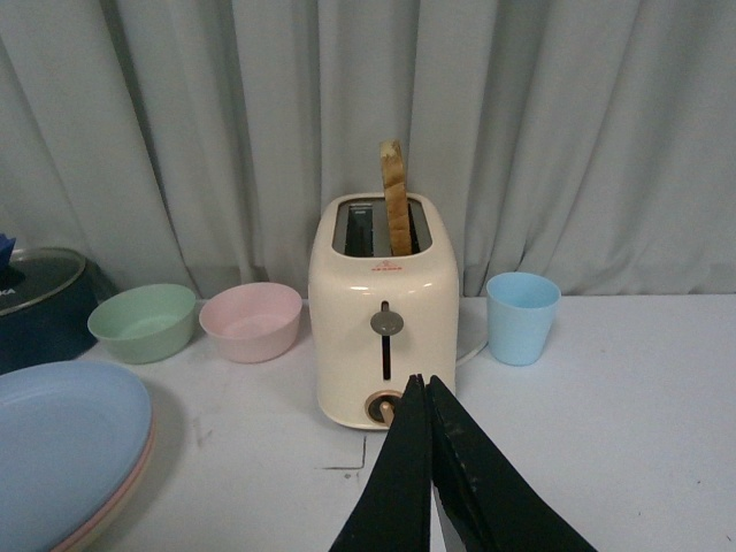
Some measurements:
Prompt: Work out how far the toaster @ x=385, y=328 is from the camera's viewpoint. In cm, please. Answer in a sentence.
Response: The toaster @ x=385, y=328 is at a depth of 32.9cm.

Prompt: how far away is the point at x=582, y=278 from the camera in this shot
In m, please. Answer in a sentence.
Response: Looking through the camera, the point at x=582, y=278 is about 0.597m away.

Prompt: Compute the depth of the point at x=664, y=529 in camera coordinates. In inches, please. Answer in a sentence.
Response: From where the picture was taken, the point at x=664, y=529 is about 13.4in away.

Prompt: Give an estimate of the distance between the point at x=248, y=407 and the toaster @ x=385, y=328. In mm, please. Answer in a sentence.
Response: From the point at x=248, y=407 to the toaster @ x=385, y=328 it is 204mm.

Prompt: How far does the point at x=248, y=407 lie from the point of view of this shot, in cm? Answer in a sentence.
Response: The distance between the lens and the point at x=248, y=407 is 45.5cm.

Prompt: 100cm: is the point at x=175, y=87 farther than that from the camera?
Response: no

